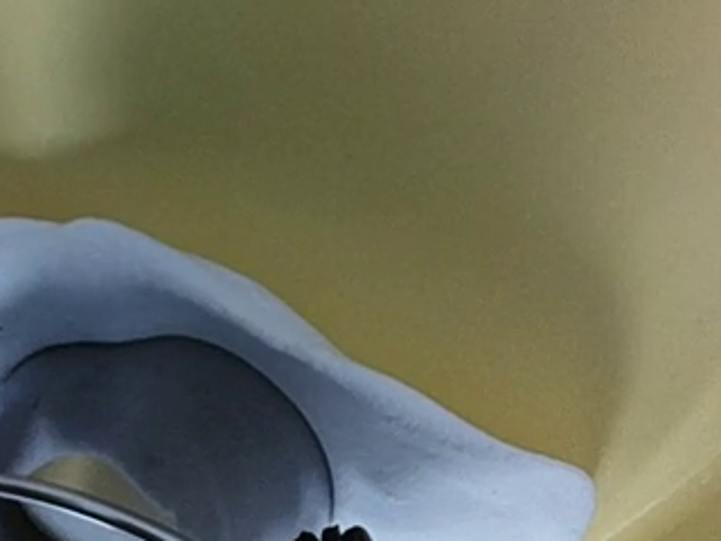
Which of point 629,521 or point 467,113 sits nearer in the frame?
point 467,113

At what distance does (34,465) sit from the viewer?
0.278 feet

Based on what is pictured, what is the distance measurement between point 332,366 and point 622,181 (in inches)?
1.62

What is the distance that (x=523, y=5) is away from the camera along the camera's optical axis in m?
0.08

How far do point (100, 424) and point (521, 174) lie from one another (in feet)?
0.19

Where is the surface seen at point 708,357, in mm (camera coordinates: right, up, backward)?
(45, -12, -95)

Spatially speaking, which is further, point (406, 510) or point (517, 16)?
point (406, 510)

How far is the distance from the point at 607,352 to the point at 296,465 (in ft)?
0.14

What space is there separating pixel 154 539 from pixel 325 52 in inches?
2.14

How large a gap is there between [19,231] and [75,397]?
21mm

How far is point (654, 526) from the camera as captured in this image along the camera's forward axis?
10.8 cm

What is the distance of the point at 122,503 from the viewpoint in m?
0.08

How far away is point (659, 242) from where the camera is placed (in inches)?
3.46

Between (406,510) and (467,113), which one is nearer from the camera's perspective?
(467,113)

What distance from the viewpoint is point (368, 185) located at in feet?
0.29

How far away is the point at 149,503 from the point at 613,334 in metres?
0.06

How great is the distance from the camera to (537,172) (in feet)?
0.28

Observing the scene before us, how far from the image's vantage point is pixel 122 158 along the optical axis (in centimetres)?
8.9

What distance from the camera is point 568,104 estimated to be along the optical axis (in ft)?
0.27

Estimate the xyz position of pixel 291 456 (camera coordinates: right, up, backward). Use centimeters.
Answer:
(-0.8, -2.4, -9.7)

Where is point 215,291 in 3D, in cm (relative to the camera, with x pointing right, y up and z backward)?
(-1.7, -0.3, -9.2)
